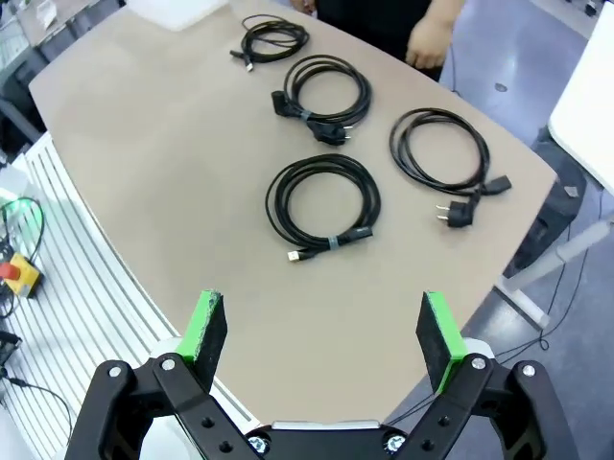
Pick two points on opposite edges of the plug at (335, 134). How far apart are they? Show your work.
True size ≈ 5.1 cm
Endpoints: (314, 133), (348, 135)
Size in the image = √((348 - 314)² + (135 - 133)²) = 34 px
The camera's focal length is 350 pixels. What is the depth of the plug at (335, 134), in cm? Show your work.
Distance from the camera = focal length × true size / size in the image = 350 × 5.1 / 34 = 52.5 cm
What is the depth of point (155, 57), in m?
0.658
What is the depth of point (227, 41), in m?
0.652
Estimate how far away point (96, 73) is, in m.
0.669
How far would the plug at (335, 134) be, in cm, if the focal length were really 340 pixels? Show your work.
Distance from the camera = focal length × true size / size in the image = 340 × 5.1 / 34 = 51.0 cm
